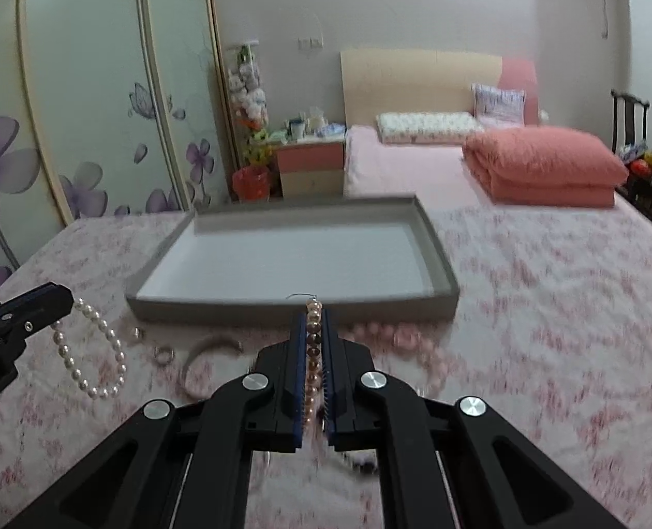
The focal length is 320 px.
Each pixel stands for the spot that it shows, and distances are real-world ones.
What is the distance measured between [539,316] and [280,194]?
2.110m

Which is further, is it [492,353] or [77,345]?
[77,345]

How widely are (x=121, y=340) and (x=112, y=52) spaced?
1.384 m

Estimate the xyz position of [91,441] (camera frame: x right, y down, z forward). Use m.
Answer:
(-0.188, 0.152, 0.178)

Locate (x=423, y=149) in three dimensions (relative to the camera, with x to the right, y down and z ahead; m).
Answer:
(0.544, -0.628, 1.635)

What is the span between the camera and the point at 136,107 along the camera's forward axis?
1.178 meters

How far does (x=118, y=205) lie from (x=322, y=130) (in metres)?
1.397

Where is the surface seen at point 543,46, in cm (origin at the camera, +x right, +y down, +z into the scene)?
(169.9, -160.3, 156.9)

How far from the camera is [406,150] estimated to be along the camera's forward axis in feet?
5.354

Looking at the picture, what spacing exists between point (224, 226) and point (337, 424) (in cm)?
42.0

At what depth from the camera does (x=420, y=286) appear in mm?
314

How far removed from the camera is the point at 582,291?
27.1 cm

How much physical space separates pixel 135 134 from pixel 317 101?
4.365 ft

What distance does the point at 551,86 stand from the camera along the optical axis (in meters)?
1.739

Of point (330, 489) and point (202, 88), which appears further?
point (202, 88)

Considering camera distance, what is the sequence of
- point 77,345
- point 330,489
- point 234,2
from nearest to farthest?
point 330,489, point 77,345, point 234,2

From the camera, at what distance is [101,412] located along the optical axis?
0.203 meters

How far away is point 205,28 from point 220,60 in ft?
0.920

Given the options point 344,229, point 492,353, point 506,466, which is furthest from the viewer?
point 344,229

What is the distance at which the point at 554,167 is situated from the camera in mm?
953

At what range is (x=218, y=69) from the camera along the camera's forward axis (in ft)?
6.171

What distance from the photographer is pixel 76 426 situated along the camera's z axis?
0.613 ft

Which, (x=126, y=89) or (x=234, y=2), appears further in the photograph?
(x=234, y=2)
